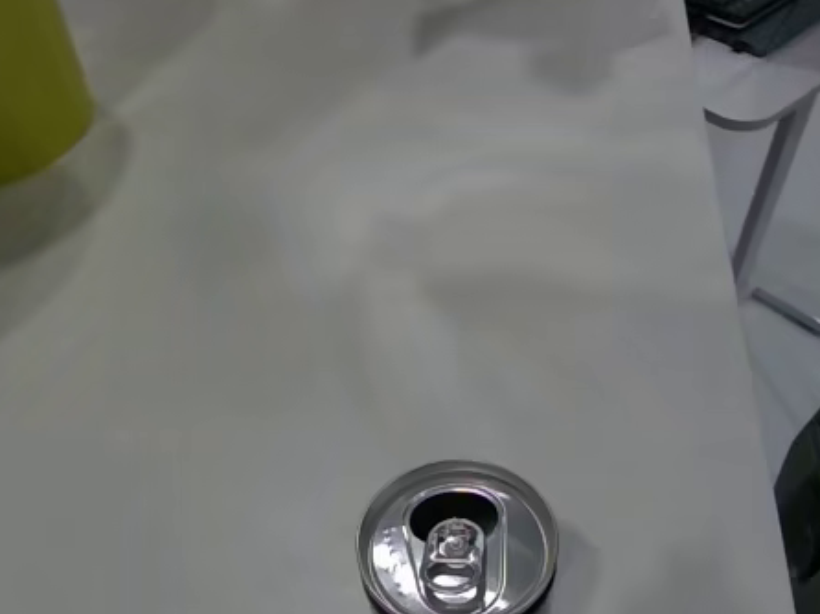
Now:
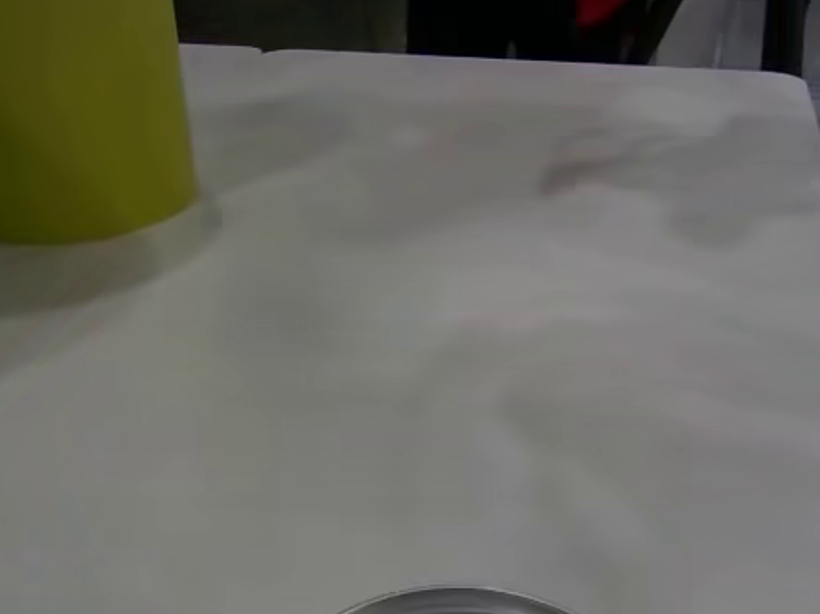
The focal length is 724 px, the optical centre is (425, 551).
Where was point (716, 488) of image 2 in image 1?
[592, 331]
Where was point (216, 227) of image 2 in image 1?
[125, 146]
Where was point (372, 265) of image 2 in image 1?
[282, 167]
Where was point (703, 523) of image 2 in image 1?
[585, 361]
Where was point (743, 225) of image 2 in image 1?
[600, 62]
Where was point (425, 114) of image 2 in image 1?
out of view
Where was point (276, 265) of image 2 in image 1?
[197, 182]
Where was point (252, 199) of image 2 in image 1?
[148, 107]
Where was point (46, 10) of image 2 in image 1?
out of view
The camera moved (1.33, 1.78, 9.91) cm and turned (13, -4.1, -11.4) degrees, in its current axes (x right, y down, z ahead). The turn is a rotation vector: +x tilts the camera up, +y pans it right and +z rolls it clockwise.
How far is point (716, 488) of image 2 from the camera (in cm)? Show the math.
Match in image 1: (592, 331)
Lens distortion: small
Without the rotation = (592, 331) rotated by (-13, 4.1, 11.4) degrees = (664, 539)
Disparity in x = 664 - 716 = -52 px
Pixels from centre = 664 - 425 = 239 px
Depth = (focal length * move right - pixels from centre * move ahead) / disparity = (724 * 1.33 - 239 * 9.91) / (-52) = (962.92 - 2368.49) / (-52) = -1405.57 / (-52) = 27.0 cm
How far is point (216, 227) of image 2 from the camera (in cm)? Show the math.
Match in image 1: (125, 146)
Lens distortion: small
Without the rotation = (125, 146) rotated by (-13, 4.1, 11.4) degrees = (269, 307)
Disparity in y = 307 - 227 = 80 px
Pixels from centre = 307 - 551 = -244 px
Depth = (focal length * move down - pixels from centre * move ahead) / disparity = (724 * 1.78 - (-244) * 9.91) / 80 = (1288.72 - (-2418.04)) / 80 = 3706.76 / 80 = 46.3 cm
